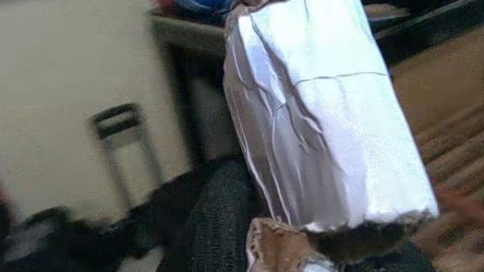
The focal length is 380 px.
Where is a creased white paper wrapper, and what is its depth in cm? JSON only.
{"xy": [326, 140], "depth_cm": 6.1}
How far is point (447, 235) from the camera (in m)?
0.52
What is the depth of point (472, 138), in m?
0.70
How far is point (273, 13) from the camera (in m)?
0.07
